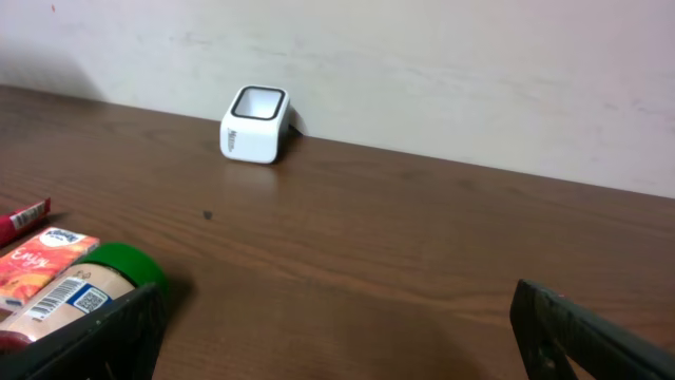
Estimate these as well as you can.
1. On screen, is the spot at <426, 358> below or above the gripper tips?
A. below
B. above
A
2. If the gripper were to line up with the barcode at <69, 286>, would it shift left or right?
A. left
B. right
A
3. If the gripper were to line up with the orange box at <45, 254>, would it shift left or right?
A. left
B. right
A
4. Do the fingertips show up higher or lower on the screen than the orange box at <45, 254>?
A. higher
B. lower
B
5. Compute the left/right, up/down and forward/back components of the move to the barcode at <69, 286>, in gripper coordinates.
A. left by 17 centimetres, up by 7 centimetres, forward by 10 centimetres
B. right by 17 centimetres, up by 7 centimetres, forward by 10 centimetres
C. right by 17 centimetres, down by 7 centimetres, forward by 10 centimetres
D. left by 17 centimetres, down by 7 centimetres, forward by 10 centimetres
D
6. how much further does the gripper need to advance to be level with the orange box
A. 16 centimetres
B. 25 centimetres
A
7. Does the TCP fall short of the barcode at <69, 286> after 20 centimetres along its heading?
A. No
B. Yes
A
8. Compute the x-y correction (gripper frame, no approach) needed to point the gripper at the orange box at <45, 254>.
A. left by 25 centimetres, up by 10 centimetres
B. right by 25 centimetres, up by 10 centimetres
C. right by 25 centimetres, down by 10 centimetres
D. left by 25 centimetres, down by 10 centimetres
D
